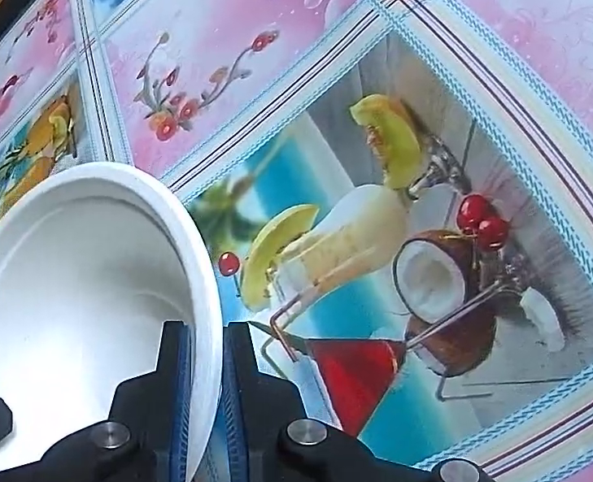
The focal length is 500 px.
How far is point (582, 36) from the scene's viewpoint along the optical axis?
123 millimetres

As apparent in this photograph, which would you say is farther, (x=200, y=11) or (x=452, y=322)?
(x=200, y=11)

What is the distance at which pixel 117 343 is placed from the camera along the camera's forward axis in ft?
0.563

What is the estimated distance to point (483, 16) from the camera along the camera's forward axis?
14.3 centimetres

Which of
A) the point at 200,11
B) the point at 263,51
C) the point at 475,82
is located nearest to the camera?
the point at 475,82

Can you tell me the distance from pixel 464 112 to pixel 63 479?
0.446 feet

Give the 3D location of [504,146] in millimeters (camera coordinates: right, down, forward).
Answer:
(60, -25, 132)

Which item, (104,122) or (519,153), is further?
(104,122)

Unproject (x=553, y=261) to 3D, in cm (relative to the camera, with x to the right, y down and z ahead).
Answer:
(6.7, 0.6, 11.7)

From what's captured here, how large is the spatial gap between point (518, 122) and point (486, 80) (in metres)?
0.017

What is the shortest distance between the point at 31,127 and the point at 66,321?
17.1cm

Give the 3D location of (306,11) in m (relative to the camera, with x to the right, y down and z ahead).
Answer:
(0.007, -0.091, 0.186)

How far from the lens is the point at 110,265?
0.551ft

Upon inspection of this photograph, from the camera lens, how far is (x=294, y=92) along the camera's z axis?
179mm

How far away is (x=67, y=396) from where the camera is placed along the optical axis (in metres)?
0.168

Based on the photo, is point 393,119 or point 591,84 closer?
point 591,84

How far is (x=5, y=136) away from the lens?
29.9 cm

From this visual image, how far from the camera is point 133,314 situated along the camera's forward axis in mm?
172

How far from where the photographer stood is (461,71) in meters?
0.144

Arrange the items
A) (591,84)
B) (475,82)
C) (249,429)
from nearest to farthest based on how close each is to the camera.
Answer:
(249,429)
(591,84)
(475,82)

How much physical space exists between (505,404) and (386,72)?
0.108 metres

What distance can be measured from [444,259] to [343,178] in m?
0.043

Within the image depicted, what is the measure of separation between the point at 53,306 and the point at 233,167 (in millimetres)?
87
